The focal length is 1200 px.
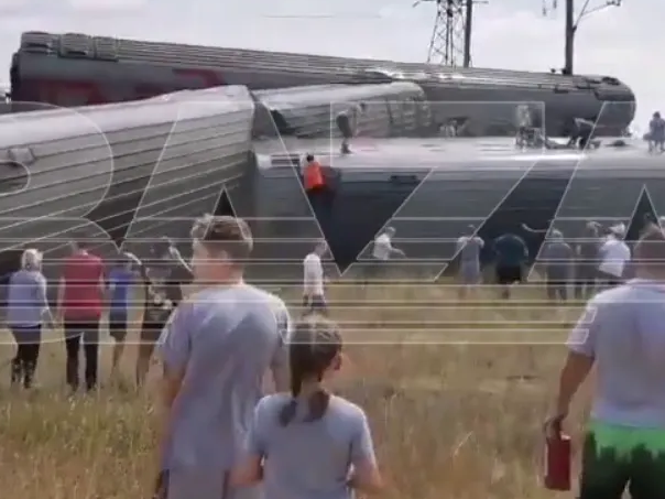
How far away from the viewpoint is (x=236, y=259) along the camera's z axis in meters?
3.91

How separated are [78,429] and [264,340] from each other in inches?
135

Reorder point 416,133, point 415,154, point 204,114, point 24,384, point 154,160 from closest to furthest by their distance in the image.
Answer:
point 24,384
point 154,160
point 204,114
point 415,154
point 416,133

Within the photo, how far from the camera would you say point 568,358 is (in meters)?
4.67

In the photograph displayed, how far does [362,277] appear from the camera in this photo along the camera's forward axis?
12373 millimetres

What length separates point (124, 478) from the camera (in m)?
6.29

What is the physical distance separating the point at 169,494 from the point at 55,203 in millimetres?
6625

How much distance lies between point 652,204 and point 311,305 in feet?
27.0

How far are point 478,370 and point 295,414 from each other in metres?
6.64

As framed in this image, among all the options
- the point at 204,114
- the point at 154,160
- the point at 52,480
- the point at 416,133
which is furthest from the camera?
the point at 416,133

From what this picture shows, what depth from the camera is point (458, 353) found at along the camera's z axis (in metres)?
10.7

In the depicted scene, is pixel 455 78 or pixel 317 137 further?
pixel 455 78

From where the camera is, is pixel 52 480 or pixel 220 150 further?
pixel 220 150

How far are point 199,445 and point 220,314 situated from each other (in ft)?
1.44

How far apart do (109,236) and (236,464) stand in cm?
716

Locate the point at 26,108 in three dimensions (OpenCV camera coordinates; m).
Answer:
(-4.18, -1.93, 16.36)

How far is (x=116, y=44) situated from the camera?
23125 millimetres

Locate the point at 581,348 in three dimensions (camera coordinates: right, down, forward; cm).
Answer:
(95, 38, 460)

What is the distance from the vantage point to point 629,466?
14.7 ft

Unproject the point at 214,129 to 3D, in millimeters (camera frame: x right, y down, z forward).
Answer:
(-1396, -1415, 14107)

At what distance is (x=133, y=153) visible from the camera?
11.8 m

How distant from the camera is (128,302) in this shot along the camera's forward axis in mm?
8950

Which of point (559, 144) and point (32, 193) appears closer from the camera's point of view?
point (32, 193)
